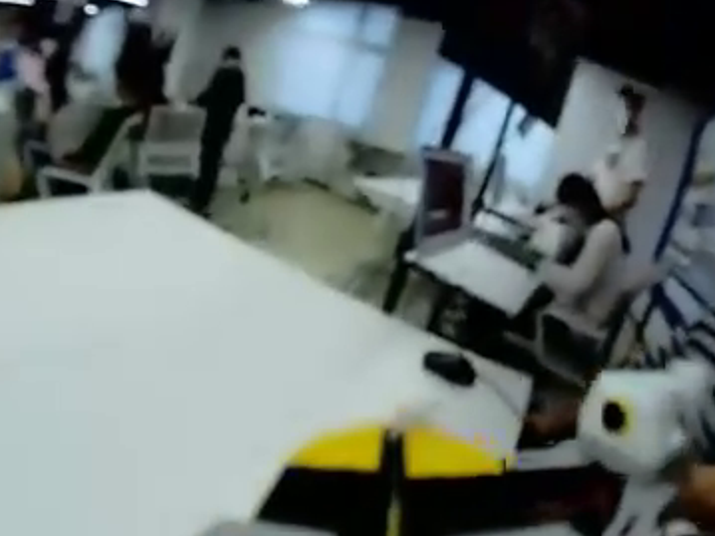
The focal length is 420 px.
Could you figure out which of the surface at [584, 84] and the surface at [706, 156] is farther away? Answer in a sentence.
The surface at [584, 84] is the farther one.
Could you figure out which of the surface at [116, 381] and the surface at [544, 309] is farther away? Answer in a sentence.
The surface at [544, 309] is the farther one.
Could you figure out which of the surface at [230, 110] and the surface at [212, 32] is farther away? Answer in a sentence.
The surface at [212, 32] is the farther one.
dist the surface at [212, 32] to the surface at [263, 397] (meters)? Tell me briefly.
Around 5.96 m, point to point.
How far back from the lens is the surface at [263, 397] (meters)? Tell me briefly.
Around 0.53 m.
